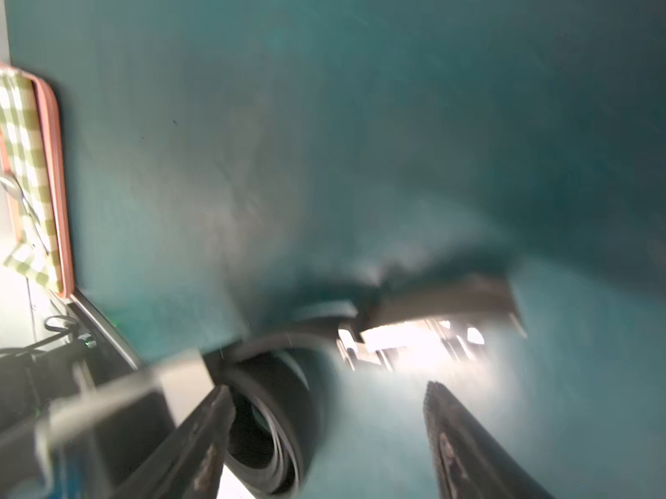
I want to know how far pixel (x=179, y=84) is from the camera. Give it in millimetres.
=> around 236 millimetres
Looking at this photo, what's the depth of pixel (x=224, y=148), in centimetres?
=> around 22.2 centimetres
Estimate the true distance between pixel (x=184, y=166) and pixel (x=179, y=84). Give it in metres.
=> around 0.065 metres
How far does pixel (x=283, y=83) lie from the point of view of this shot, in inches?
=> around 7.3 inches
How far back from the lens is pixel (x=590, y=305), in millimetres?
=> around 131 millimetres
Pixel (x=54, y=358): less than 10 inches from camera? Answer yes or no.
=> no
